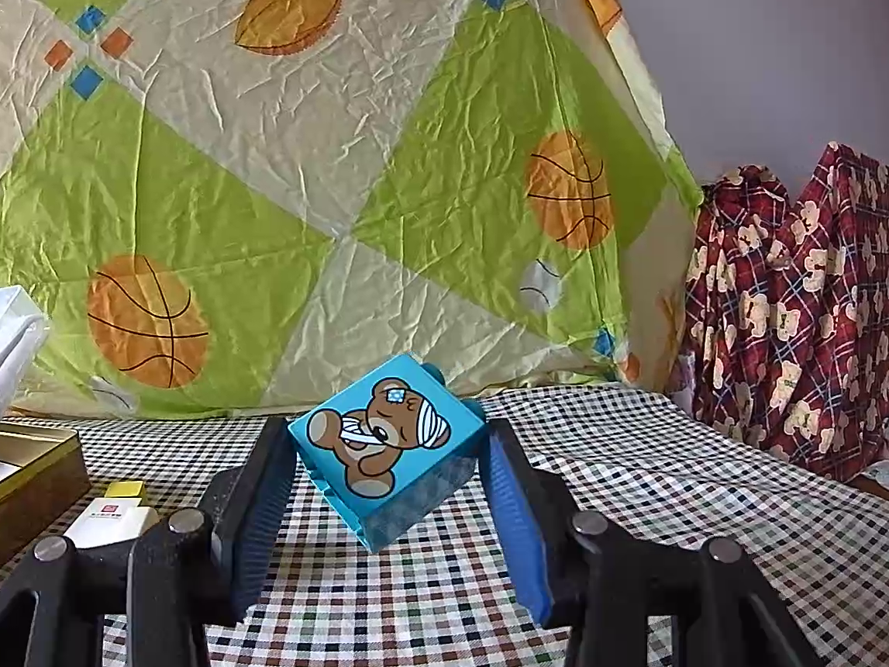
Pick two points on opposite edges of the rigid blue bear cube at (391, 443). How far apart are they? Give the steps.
Physical size ~ 3.7 cm
Edge pixels: (346, 388), (439, 502)
Size in pixels = sqrt((439 - 346)**2 + (502 - 388)**2) = 147 px
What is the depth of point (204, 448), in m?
0.450
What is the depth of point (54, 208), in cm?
46.7
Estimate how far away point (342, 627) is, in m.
0.196
